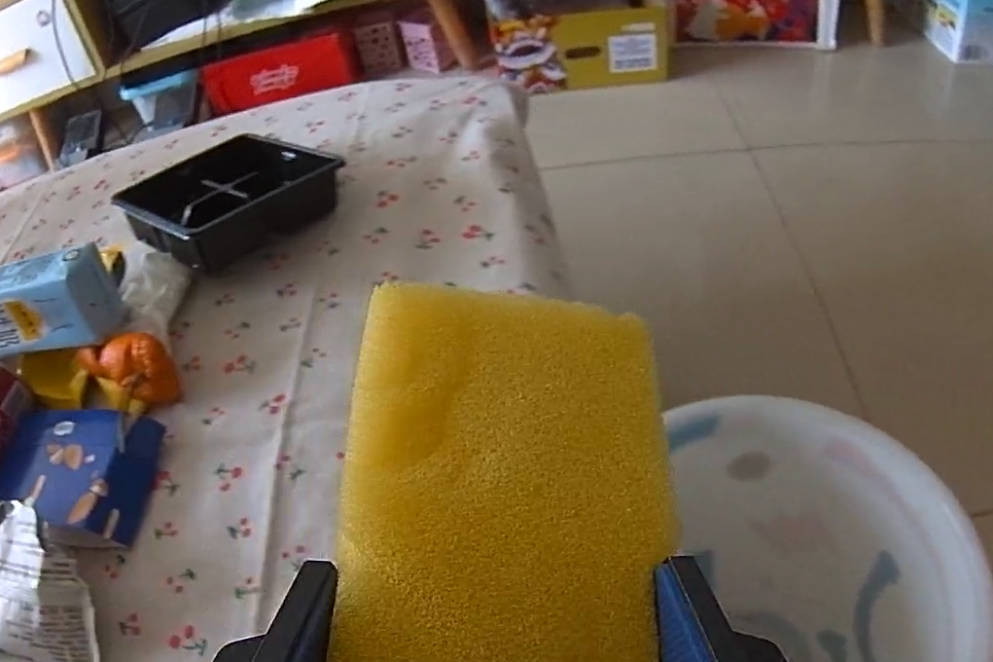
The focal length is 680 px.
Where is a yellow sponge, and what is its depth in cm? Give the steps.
Pixel: (500, 533)
Edges: (340, 509), (678, 534)
Span in pixels = √((678 - 340)² + (534 - 509)²) = 339 px
Actual span ≈ 6.1 cm
Distance = focal length × actual span / span in pixels = 680 × 6.1 / 339 = 12.2 cm
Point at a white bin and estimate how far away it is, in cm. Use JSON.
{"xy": [840, 552], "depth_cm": 28.3}
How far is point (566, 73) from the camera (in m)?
0.977
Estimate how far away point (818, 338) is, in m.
0.618
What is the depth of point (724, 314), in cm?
65.4
